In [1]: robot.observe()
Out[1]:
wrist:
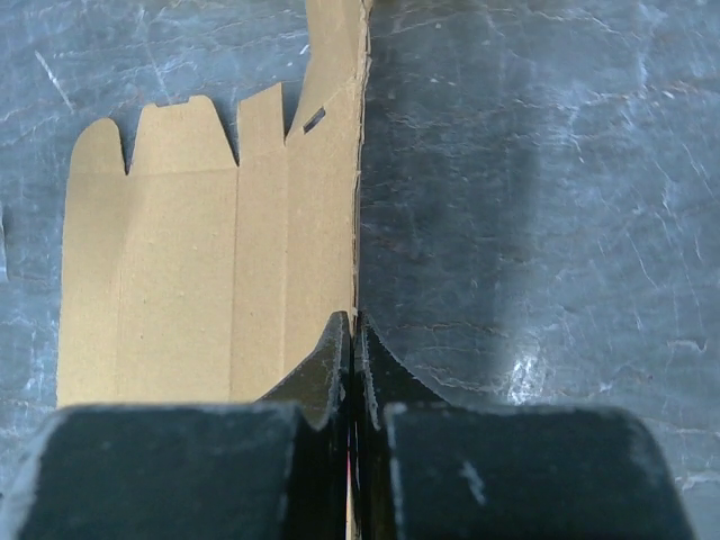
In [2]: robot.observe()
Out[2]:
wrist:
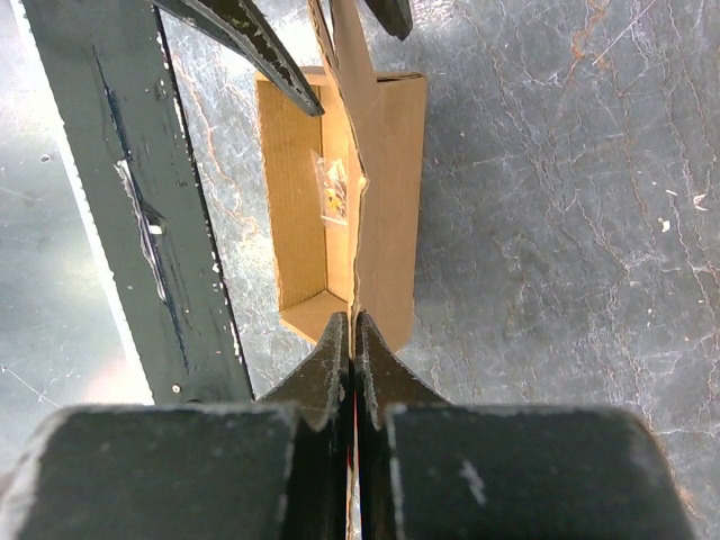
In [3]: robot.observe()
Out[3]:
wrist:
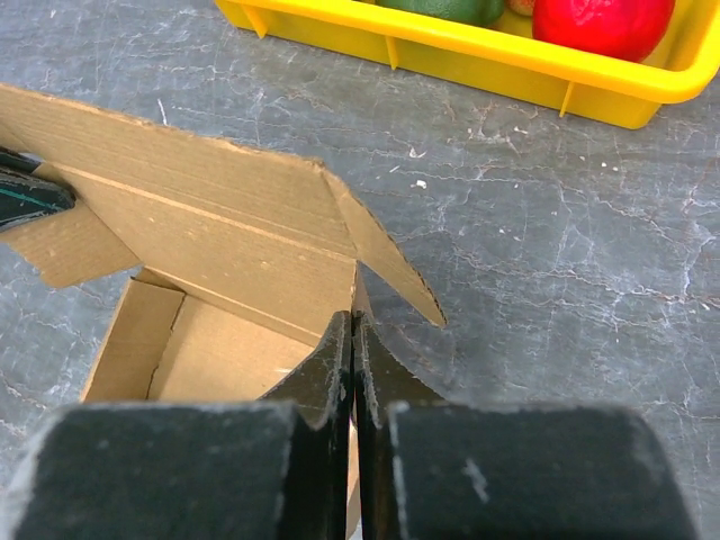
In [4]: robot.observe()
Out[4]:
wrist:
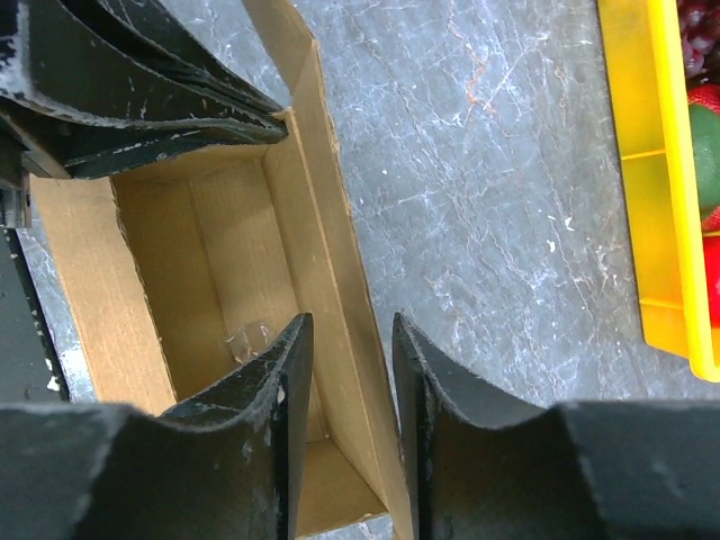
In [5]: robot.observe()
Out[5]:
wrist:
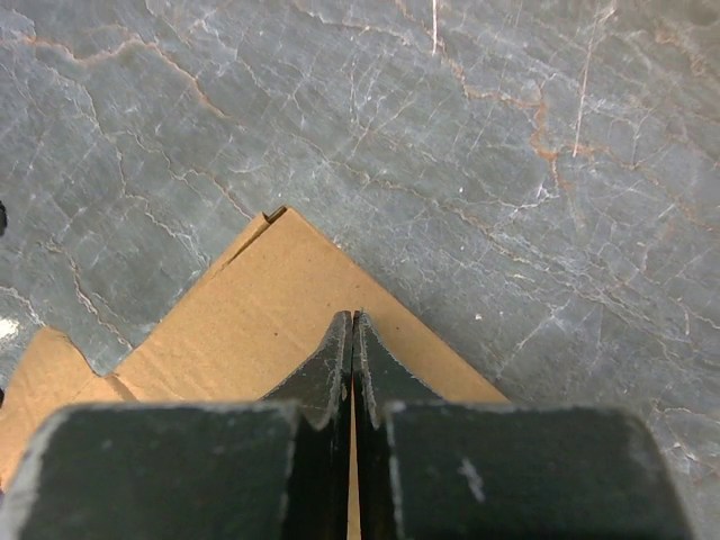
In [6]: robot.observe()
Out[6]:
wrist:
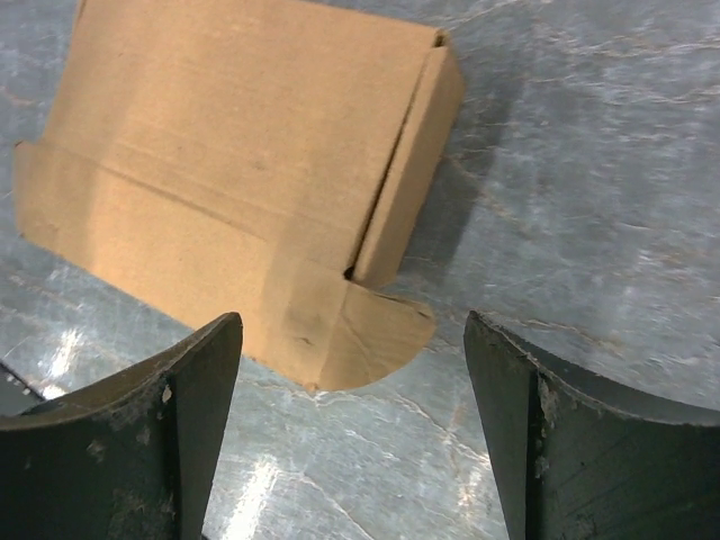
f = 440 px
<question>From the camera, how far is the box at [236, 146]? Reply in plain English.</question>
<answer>Close to 17.3 centimeters.</answer>
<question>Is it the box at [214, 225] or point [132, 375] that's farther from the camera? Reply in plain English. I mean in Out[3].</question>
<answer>Farther: point [132, 375]</answer>
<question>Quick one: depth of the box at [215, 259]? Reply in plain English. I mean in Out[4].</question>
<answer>About 26.1 centimeters.</answer>
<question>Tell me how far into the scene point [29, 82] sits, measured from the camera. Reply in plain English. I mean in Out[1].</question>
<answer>It's roughly 34.4 centimeters from the lens.</answer>
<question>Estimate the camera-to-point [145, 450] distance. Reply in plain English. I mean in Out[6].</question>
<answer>The depth is 8.2 centimeters.</answer>
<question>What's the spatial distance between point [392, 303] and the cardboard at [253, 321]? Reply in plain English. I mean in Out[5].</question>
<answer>Close to 5.0 centimeters.</answer>
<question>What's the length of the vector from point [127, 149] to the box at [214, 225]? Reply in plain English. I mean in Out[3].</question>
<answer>Just about 4.1 centimeters.</answer>
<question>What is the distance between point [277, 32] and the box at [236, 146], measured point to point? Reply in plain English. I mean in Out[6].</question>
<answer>~4.7 centimeters</answer>
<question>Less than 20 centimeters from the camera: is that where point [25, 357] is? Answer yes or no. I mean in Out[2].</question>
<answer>no</answer>
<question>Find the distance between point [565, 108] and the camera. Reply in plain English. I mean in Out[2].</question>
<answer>Point [565, 108] sits about 29.8 centimeters away.</answer>
